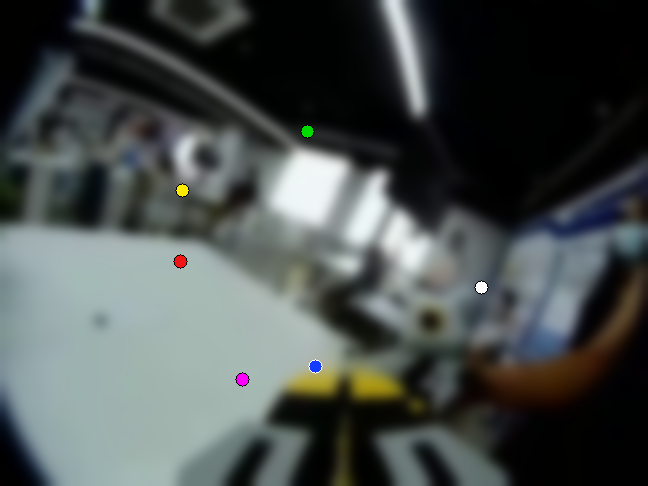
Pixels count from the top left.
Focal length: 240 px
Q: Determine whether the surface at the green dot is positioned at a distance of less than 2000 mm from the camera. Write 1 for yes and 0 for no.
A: 0
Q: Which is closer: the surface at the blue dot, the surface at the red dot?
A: The surface at the blue dot
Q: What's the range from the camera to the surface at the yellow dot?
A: 2359 mm
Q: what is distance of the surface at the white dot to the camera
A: 3562 mm
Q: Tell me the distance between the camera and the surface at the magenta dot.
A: 399 mm
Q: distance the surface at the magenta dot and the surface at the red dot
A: 602 mm
